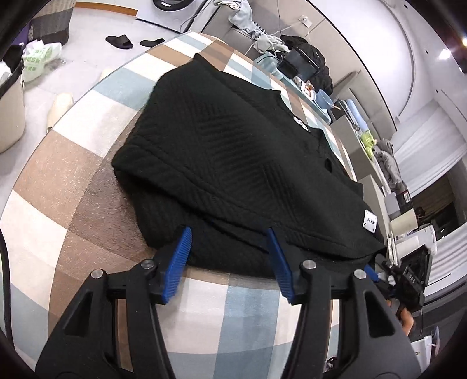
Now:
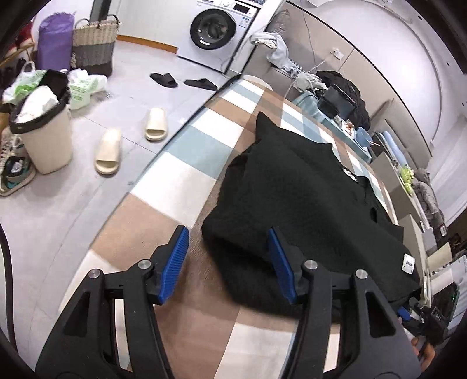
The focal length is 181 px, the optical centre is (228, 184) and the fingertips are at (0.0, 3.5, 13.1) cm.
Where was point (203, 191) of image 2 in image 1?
[122, 122]
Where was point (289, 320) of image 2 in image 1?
[223, 273]
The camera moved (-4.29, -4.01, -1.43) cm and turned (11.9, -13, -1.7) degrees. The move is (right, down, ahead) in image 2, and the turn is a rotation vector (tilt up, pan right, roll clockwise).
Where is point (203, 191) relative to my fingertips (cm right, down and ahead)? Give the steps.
Same point in image 1: (122, 122)
Lens distortion: too large to triangulate
Depth by eye ≈ 20.8 cm
Right of the camera = (x - centre x) * depth / focal length = (203 - 228) * 20.8 / 181 = -2.9 cm
Down from the camera = (y - centre y) * depth / focal length = (191 - 184) * 20.8 / 181 = 0.8 cm
Offset = (right, down, depth) - fingertips = (-2.9, 0.8, 20.8) - (0.0, 3.5, 13.1) = (-2.9, -2.7, 7.7) cm
Between the fingers? no
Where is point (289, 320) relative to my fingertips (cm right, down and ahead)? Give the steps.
Same point in image 1: (223, 273)
Lens distortion: too large to triangulate
Depth by eye ≈ 14.6 cm
Right of the camera ≈ 6.5 cm
Down from the camera ≈ 14.7 cm
Offset = (right, down, depth) - fingertips = (6.5, 14.7, 14.6) - (0.0, 3.5, 13.1) = (6.5, 11.2, 1.5) cm
Between the fingers? no
